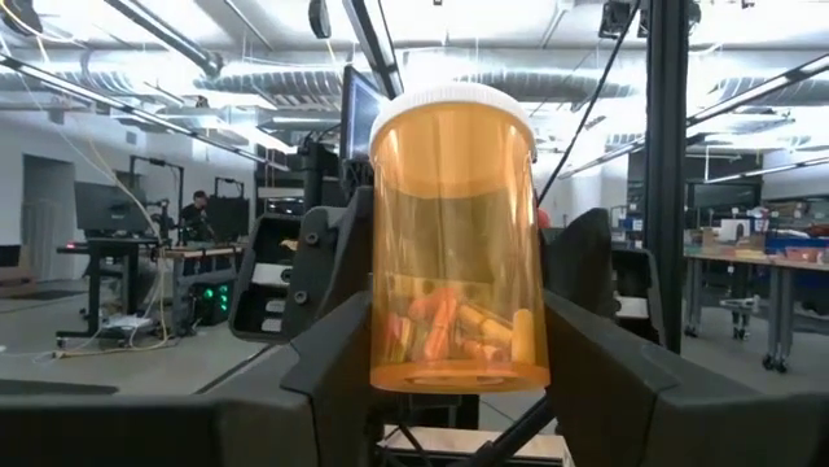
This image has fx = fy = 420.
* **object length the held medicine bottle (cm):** 7.0
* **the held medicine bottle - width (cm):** 3.8
